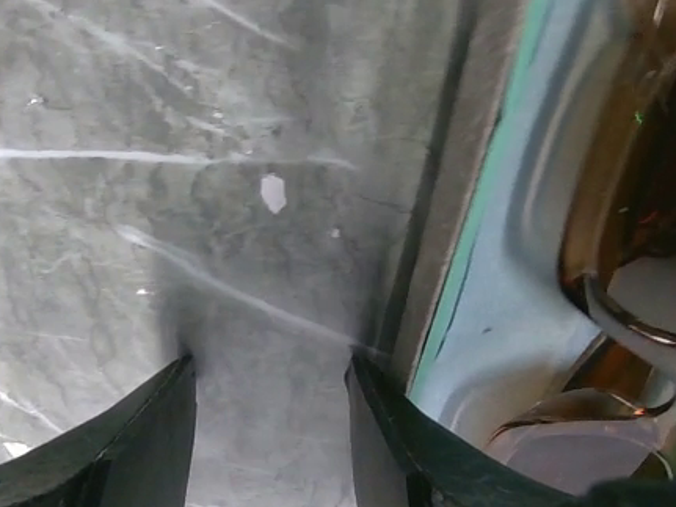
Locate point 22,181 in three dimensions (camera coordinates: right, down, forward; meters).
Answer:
(-0.062, -0.014, 0.118)

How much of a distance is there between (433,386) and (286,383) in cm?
3.6

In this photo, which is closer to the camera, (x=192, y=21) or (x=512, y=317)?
(x=192, y=21)

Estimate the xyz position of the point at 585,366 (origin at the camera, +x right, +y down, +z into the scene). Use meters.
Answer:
(0.053, 0.024, 0.134)

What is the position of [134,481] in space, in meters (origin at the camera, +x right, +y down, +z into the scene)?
(-0.031, 0.034, 0.088)

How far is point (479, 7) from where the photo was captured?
0.106 m

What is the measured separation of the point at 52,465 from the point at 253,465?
0.095 metres

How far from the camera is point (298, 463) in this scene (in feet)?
0.549

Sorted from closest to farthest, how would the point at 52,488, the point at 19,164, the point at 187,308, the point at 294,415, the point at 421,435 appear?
the point at 52,488 < the point at 421,435 < the point at 19,164 < the point at 187,308 < the point at 294,415

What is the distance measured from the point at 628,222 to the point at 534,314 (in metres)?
0.035

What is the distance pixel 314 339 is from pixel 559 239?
0.057m

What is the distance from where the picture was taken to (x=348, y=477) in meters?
0.172

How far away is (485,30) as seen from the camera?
0.352 feet

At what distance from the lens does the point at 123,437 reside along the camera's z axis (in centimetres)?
9.0

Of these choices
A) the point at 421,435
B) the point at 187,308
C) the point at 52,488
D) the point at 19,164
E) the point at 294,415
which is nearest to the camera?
the point at 52,488

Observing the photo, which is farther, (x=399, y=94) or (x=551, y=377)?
(x=551, y=377)

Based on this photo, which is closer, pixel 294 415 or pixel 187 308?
pixel 187 308

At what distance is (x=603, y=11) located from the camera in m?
0.102

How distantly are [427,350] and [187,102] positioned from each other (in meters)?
0.073

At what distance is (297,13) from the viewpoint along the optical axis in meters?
0.105

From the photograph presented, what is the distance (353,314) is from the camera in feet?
0.459

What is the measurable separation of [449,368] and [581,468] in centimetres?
3.4

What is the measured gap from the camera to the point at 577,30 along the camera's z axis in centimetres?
10.3
